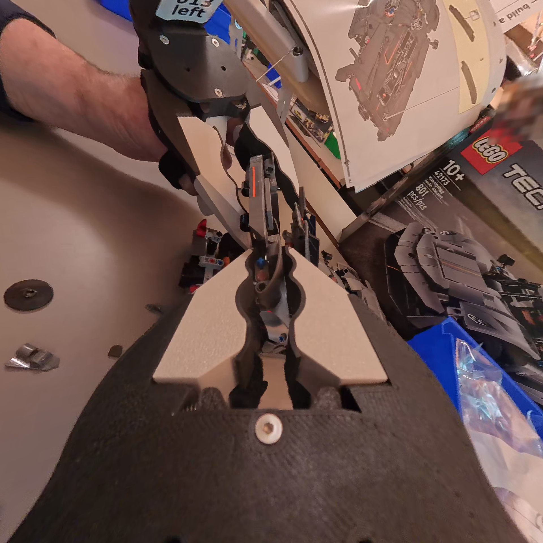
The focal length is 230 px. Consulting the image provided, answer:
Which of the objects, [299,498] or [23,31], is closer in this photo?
[299,498]

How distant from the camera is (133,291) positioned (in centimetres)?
20.1

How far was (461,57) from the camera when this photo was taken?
243 millimetres

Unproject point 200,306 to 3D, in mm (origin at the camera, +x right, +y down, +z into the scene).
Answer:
(-27, 13, 87)

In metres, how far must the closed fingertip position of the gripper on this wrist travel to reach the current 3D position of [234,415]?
0.112

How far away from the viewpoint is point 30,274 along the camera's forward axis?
0.168m

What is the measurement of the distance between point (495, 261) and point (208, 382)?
37.9 cm

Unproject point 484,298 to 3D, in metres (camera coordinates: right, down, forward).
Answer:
(0.284, 0.036, 0.305)

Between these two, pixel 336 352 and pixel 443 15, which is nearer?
pixel 336 352

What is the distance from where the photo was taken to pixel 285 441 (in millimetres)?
48

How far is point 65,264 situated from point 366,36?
1.152 ft

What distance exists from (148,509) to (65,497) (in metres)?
0.018

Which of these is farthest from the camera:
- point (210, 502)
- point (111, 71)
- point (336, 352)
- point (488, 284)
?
point (111, 71)

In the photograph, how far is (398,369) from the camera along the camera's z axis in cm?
6.6

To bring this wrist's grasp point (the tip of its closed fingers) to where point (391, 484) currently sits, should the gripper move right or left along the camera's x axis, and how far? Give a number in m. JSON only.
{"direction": "right", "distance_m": 0.022}

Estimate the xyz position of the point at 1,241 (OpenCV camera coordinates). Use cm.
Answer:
(-20.1, -2.2, 16.9)

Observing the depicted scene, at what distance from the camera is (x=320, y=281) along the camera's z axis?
0.333 feet

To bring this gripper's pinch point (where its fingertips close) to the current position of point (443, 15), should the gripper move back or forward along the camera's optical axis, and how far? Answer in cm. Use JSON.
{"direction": "forward", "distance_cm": 8.2}

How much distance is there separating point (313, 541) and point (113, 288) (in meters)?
0.213

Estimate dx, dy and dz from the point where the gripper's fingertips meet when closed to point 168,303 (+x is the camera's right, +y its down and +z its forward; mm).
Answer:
(-96, 45, 59)

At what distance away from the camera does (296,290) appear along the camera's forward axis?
0.335 ft

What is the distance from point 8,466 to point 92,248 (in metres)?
0.148

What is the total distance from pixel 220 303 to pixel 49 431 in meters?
0.146

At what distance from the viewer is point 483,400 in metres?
0.199

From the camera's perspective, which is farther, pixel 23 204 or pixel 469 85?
pixel 469 85

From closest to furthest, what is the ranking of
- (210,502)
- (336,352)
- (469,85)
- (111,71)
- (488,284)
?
(210,502) < (336,352) < (469,85) < (488,284) < (111,71)

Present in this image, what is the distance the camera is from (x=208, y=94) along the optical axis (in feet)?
0.529
